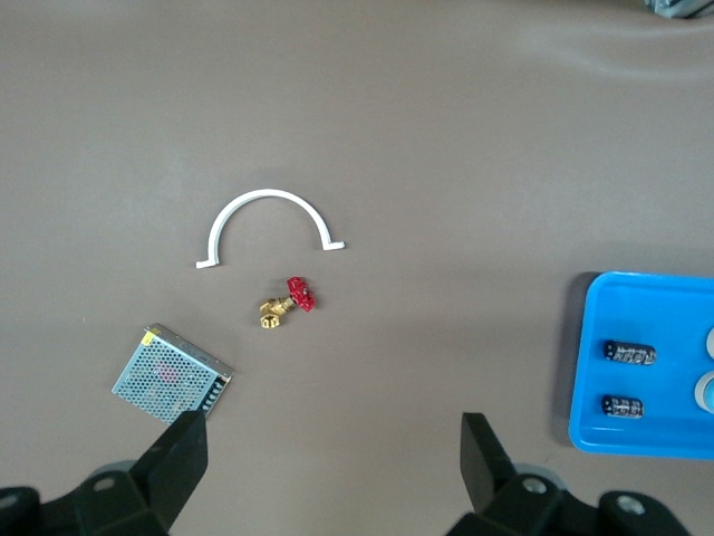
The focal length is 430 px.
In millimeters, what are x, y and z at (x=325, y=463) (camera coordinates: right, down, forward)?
(-52, 282, 635)

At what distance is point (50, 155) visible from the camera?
57.9 cm

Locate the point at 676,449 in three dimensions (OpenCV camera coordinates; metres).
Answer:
(0.464, 0.259, 0.629)

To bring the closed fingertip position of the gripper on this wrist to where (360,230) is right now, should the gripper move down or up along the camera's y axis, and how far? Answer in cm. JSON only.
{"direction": "up", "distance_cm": 12.1}

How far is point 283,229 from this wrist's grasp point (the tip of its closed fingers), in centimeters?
46.4

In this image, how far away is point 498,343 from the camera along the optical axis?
24.77 inches

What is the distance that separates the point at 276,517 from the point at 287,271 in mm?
368

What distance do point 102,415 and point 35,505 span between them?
0.614 metres

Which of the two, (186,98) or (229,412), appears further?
(229,412)

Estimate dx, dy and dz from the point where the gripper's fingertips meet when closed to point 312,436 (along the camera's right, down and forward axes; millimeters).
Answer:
(-59, 176, 467)

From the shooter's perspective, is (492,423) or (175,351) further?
(492,423)

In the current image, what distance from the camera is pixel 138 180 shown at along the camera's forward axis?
587 mm

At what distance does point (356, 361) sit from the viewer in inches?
24.52

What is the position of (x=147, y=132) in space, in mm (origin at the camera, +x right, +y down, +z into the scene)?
(-288, -190, 581)

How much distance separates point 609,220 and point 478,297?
220 mm

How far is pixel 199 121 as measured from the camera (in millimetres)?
583

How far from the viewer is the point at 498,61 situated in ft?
1.941

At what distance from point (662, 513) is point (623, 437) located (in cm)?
65.9

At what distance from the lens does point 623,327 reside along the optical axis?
63.3 cm

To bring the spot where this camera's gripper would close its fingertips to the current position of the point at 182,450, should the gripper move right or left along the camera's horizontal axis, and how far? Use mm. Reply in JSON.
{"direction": "left", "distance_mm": 44}

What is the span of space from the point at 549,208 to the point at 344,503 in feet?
1.727

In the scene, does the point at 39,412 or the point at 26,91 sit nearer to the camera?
the point at 26,91

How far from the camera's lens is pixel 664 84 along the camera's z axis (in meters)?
0.604

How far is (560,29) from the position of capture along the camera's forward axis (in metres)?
0.591

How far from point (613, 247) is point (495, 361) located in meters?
0.237
